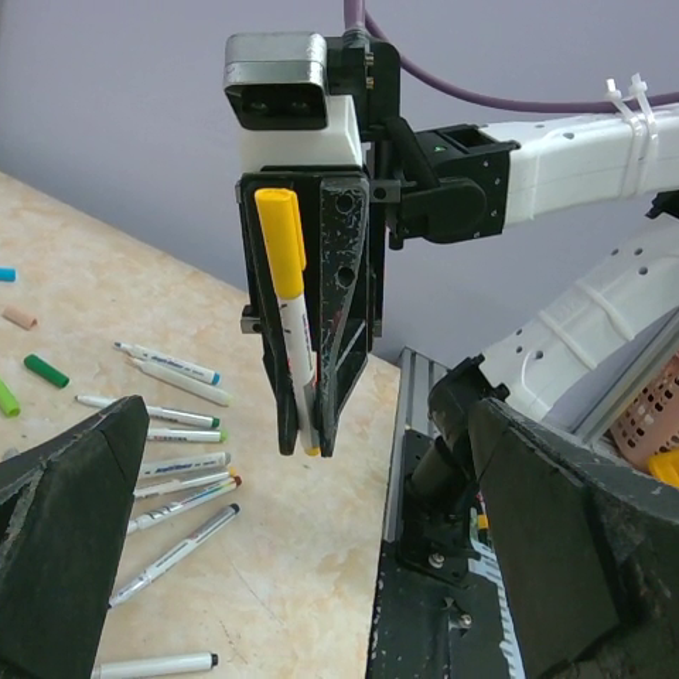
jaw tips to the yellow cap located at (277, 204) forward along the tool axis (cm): 6.7
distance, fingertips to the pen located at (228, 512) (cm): 32.0
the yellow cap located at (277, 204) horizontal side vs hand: left
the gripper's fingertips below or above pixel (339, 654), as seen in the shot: above
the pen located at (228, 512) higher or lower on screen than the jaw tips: lower
